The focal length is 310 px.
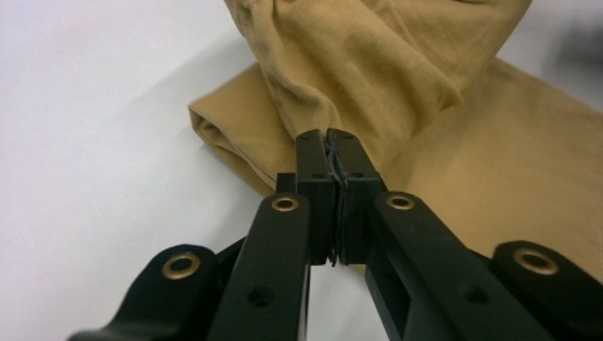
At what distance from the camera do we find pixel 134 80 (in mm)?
179

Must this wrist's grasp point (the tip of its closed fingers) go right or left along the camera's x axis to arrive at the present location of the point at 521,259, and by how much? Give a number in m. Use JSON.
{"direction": "right", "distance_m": 0.039}

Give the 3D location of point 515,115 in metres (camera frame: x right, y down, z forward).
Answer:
(0.132, -0.034, 0.189)

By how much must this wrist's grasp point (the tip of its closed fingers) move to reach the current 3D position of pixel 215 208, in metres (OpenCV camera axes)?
(-0.045, 0.022, 0.037)

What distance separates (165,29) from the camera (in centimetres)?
20.4

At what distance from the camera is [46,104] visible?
0.535 feet

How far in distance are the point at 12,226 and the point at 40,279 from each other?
0.029m

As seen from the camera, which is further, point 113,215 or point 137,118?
point 137,118

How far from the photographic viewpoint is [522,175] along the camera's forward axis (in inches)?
6.66

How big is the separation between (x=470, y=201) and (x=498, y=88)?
0.090 metres

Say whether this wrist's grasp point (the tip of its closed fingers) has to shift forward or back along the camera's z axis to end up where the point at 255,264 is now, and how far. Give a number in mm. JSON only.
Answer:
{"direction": "back", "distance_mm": 49}

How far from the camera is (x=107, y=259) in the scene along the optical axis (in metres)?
0.128

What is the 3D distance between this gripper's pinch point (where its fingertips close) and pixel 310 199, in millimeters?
29

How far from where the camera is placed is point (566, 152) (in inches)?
6.93

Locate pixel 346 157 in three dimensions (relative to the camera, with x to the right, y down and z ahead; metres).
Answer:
(0.013, -0.004, 0.090)

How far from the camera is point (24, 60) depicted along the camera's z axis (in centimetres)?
17.6

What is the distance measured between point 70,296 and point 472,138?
0.209 meters

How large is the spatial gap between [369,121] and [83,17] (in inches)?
7.99

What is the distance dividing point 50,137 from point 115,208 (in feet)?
0.182

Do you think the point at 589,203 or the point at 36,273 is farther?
the point at 589,203

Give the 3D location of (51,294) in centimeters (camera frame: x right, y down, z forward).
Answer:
(-9.7, 4.8, 11.9)

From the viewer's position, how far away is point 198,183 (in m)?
0.150

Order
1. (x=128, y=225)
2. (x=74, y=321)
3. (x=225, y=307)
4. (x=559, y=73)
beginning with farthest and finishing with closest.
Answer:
(x=559, y=73), (x=128, y=225), (x=74, y=321), (x=225, y=307)

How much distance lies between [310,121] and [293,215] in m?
0.053

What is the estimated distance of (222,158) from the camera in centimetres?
15.9

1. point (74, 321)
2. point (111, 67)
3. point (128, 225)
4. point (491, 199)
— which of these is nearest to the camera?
point (74, 321)

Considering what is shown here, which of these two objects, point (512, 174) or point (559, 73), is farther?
point (559, 73)
